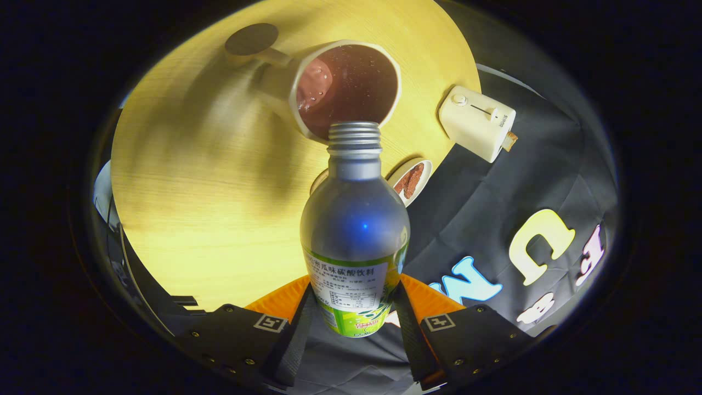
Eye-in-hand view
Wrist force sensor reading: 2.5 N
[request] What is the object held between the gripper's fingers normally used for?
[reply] Holding a drink
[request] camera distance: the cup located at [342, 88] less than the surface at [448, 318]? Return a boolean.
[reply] false
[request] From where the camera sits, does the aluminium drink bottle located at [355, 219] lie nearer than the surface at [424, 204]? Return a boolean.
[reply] true
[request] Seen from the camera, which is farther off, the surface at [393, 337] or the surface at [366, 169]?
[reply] The surface at [393, 337] is deeper.
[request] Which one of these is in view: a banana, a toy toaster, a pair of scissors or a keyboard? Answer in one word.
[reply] Toaster
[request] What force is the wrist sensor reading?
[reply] The wrist force sensor is reading 2.5 N.
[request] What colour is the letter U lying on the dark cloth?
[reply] Pale yellow
